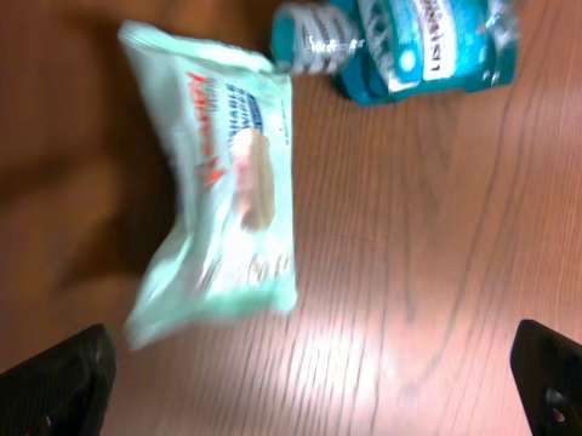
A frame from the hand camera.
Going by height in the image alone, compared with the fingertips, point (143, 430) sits lower.
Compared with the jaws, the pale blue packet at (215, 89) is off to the left.
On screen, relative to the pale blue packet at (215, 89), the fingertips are lower.
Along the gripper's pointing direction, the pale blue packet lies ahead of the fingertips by 84 mm.
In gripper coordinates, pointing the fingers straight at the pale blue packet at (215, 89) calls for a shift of 35 mm left and 53 mm up.
